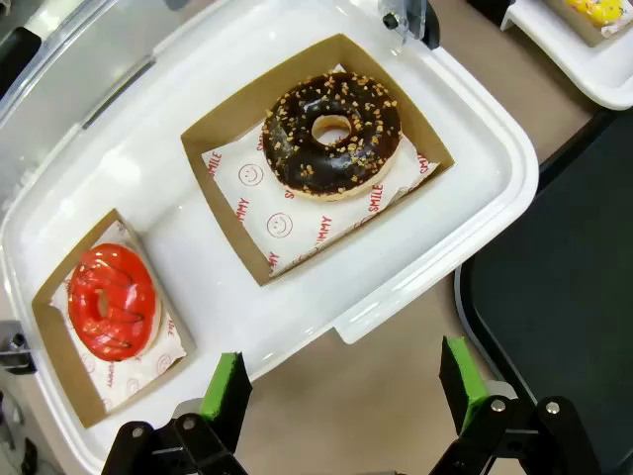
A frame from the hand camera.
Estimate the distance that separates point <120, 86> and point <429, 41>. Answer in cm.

27.7 cm

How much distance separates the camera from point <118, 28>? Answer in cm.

23.0 cm

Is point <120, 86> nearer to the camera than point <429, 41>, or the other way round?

Point <429, 41>

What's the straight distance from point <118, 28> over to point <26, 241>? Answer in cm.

24.4 cm

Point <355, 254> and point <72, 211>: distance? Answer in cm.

27.8 cm

